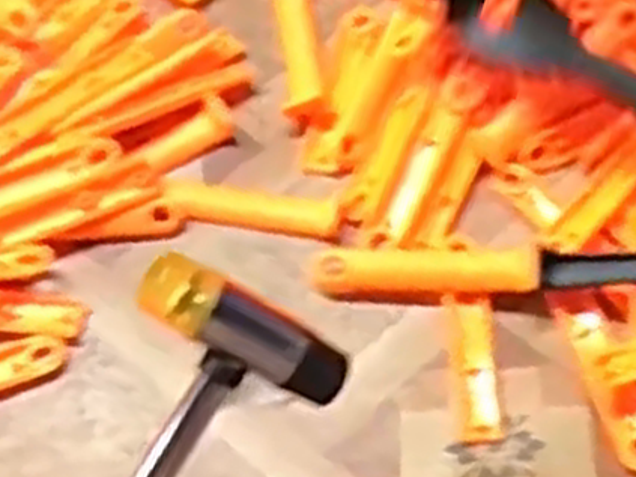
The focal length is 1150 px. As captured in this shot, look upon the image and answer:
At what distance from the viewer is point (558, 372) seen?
38.1cm

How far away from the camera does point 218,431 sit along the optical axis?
375 millimetres

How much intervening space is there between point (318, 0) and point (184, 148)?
0.288ft

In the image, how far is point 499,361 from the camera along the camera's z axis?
384mm

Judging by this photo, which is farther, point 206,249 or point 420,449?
point 206,249

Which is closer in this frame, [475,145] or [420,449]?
[420,449]

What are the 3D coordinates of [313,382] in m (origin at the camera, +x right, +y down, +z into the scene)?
(-0.001, 0.039, 0.313)

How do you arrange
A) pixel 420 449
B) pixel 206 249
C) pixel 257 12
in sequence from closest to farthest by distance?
pixel 420 449, pixel 206 249, pixel 257 12

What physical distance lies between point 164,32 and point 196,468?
17.5 cm

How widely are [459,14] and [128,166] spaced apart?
0.431 feet

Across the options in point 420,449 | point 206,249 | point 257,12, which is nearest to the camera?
point 420,449

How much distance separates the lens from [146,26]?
45.5 centimetres

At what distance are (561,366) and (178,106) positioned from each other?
17.1cm

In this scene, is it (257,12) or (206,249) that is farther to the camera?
(257,12)

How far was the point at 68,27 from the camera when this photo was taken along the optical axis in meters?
0.448

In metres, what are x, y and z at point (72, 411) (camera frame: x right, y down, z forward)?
(-0.080, 0.057, 0.388)

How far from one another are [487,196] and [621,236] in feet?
0.165

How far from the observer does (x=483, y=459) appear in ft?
1.207

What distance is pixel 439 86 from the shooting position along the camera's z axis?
1.408 ft

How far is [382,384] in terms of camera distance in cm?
38.3

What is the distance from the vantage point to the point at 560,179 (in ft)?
1.370

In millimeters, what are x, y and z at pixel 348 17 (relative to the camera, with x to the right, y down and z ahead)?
(12, -88, 461)

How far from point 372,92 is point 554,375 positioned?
130 millimetres
